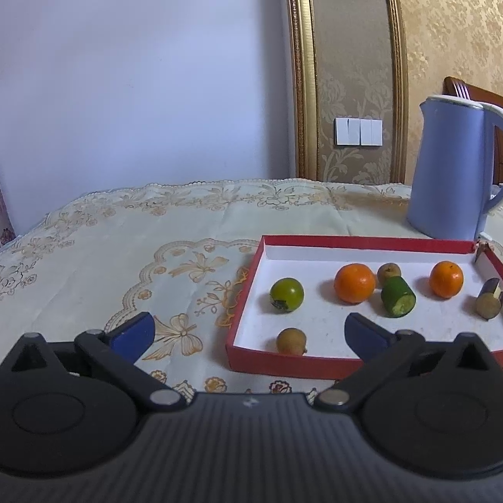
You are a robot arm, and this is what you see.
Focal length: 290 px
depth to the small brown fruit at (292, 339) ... 23cm
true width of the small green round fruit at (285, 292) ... 3cm
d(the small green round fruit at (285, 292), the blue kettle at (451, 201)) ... 32cm
